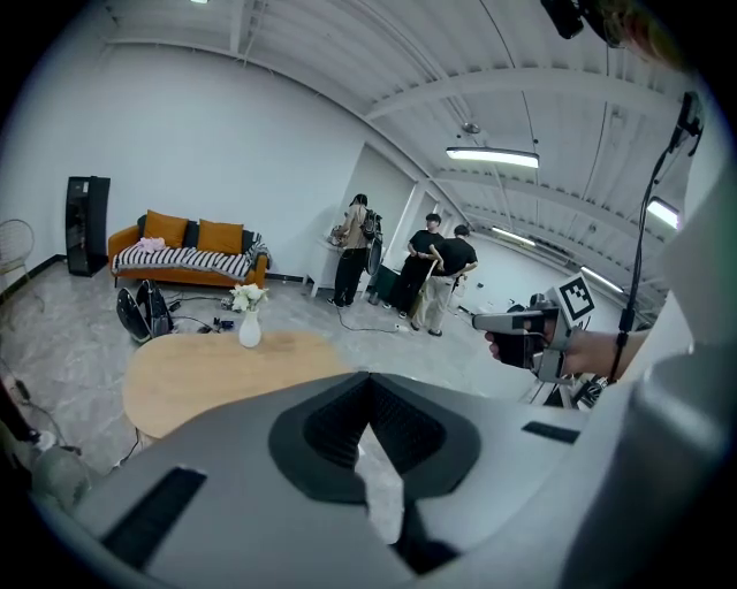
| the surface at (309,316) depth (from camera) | 1.91 m |
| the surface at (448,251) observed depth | 2.25 m |
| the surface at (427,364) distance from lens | 1.89 m |
